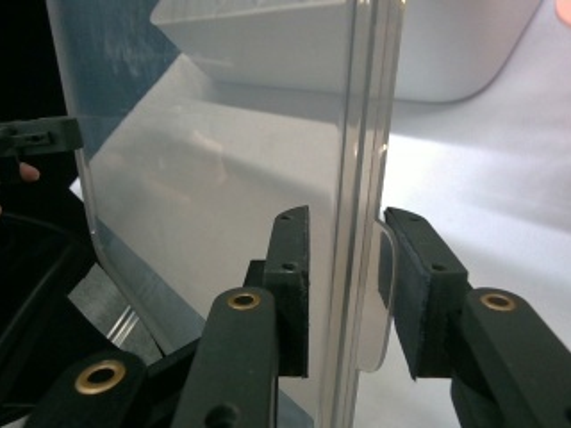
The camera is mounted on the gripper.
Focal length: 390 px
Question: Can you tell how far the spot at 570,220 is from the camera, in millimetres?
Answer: 151 millimetres.

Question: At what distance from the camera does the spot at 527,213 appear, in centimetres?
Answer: 16.2 centimetres.

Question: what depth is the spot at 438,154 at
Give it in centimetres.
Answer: 20.3 centimetres.

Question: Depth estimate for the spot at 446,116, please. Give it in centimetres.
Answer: 21.2 centimetres.

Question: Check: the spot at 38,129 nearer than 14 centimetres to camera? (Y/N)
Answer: N.

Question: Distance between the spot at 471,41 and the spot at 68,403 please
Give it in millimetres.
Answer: 207 millimetres.

